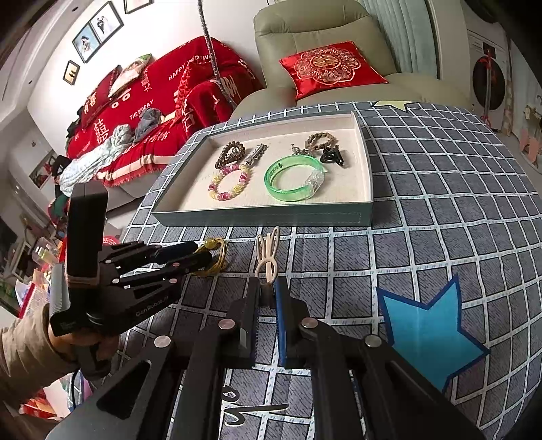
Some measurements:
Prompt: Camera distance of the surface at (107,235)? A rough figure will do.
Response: 130 centimeters

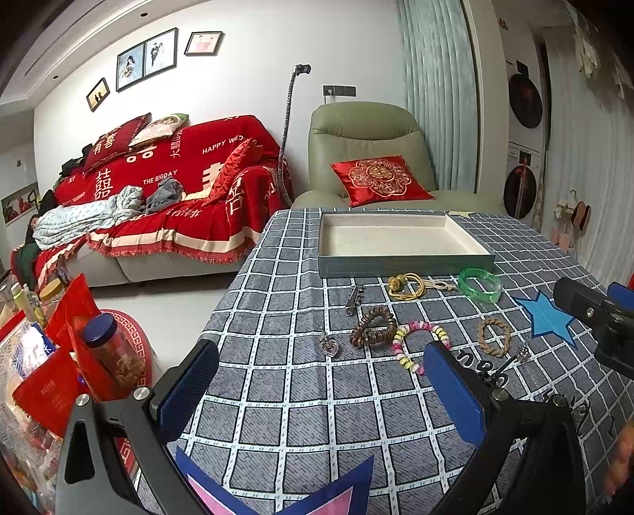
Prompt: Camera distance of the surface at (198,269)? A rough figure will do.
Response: 114 centimeters

